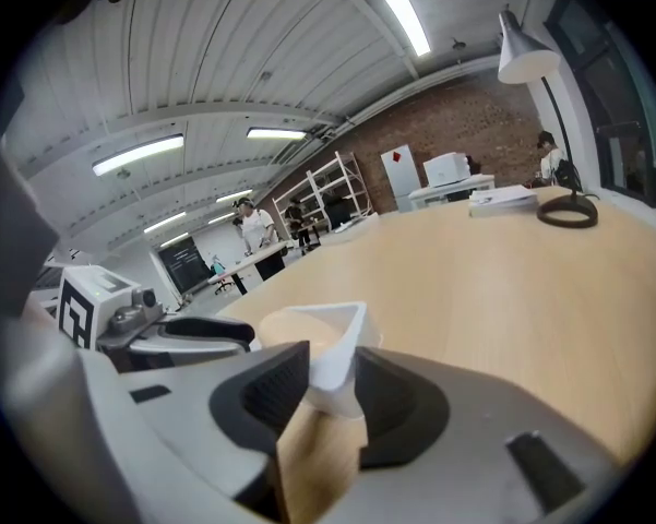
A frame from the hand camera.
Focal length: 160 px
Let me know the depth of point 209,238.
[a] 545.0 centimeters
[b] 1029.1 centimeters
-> a
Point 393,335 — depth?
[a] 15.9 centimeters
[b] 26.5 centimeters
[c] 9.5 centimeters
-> a
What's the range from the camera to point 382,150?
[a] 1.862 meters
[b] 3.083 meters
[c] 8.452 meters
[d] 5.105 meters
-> b
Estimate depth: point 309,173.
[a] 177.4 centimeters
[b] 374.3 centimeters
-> b
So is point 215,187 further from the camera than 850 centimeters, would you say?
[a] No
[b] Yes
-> a
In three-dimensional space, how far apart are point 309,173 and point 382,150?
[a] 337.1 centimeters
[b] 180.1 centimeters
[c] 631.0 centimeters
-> b
